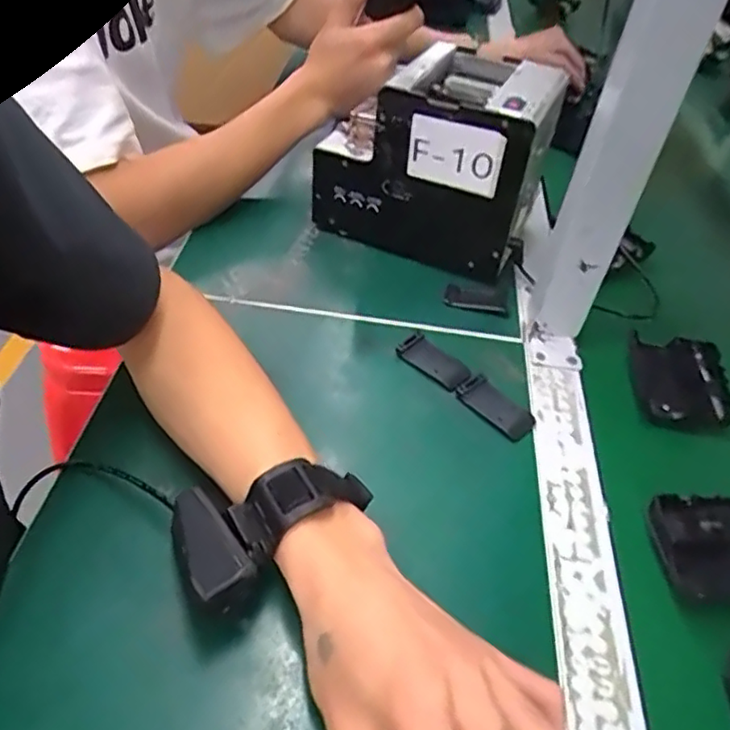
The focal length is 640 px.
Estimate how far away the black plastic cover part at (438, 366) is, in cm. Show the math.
Edge pixels: (404, 341), (462, 383)
Physical size: about 5.6 cm
Size in the image = sqrt((462 - 404)^2 + (383 - 341)^2) = 72 px
Distance from the camera = focal length * physical size / size in the image = 640 * 5.6 / 72 = 49.8 cm
